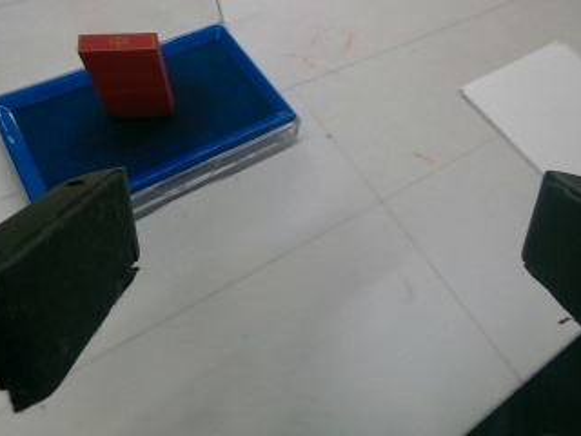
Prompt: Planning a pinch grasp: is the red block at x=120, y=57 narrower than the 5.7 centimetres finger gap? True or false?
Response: True.

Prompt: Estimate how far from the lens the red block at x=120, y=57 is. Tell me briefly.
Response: I'd say 16.9 centimetres.

